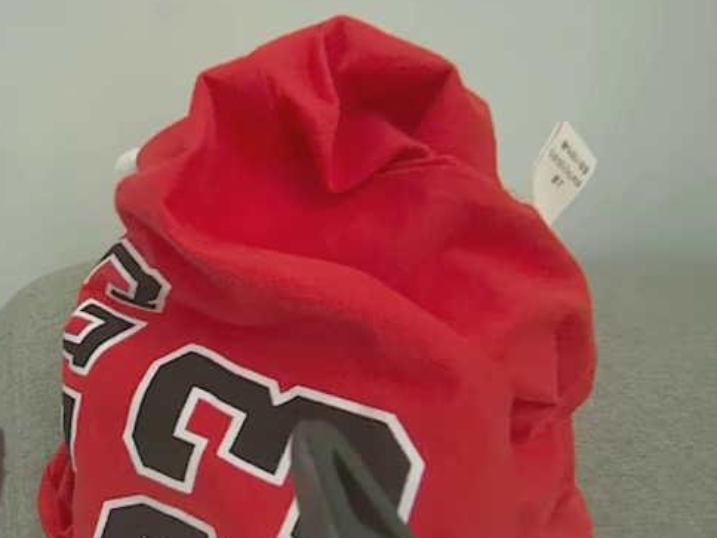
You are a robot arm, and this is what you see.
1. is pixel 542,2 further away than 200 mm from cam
Yes
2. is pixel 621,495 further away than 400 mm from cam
No
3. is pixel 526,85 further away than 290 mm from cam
Yes
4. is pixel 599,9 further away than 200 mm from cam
Yes
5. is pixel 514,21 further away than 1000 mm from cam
No
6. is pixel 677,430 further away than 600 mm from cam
No
